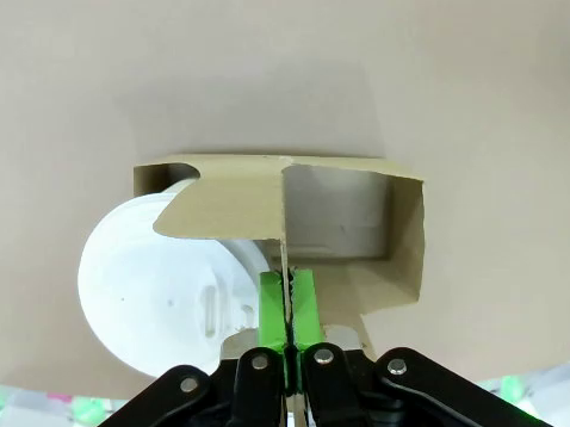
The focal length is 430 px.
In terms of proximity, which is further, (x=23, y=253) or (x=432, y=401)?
(x=23, y=253)

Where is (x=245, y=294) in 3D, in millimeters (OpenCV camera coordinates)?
(-17, 34, 180)

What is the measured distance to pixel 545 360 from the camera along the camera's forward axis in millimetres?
419

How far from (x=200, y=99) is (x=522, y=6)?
308 millimetres

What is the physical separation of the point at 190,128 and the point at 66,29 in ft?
0.48

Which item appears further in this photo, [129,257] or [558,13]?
[558,13]

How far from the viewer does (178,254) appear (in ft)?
0.57

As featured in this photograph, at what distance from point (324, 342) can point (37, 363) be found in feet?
1.35

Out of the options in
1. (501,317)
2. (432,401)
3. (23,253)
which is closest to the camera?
(432,401)

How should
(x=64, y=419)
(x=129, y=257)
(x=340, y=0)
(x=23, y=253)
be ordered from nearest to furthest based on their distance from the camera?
(x=129, y=257) → (x=340, y=0) → (x=23, y=253) → (x=64, y=419)

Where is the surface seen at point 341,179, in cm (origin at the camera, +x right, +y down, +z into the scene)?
(4.7, -2.8, 35.8)

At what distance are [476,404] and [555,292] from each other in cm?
39.9

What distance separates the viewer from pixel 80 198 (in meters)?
0.35

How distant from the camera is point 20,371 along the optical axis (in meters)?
0.39

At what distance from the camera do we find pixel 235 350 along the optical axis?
11.5cm

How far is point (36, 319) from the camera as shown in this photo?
376 millimetres

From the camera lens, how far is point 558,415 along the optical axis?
54.1cm

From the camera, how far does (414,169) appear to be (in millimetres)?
358

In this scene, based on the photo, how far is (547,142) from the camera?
0.36m

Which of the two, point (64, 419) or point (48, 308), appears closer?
point (48, 308)

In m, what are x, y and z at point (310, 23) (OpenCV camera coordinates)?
(0.022, -0.154, 0.327)

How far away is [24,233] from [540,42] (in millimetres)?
520

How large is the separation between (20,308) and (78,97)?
0.724ft
